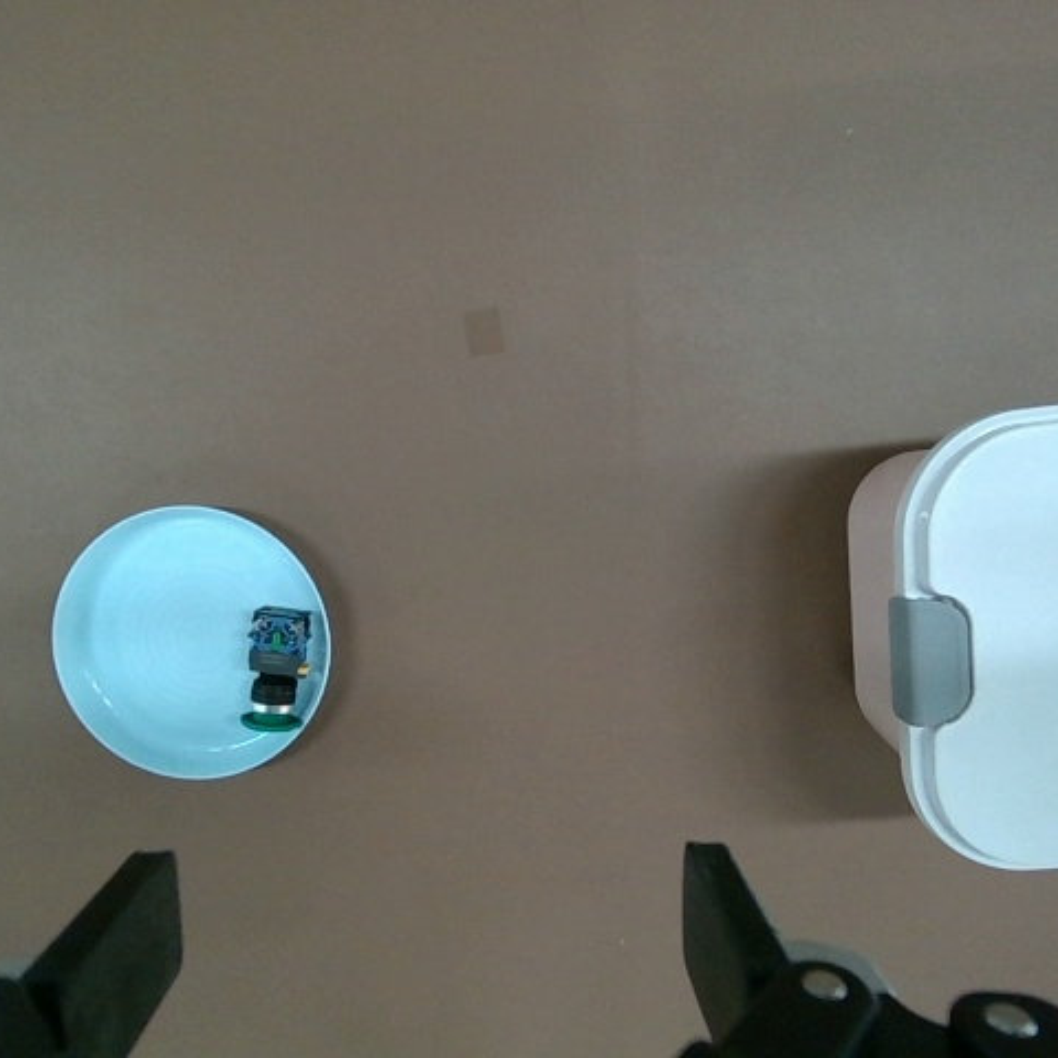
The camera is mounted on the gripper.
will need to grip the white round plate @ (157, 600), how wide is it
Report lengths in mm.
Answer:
It's about 185 mm across.
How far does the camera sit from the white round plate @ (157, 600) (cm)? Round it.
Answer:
58 cm from the camera.
